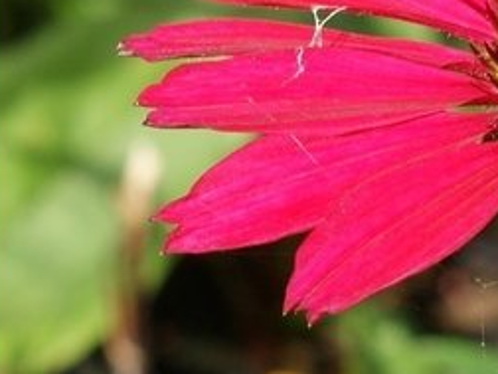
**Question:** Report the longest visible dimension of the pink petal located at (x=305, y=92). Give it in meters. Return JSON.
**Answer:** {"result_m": 0.032}

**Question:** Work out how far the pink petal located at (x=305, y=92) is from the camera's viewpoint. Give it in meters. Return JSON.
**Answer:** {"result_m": 0.233}

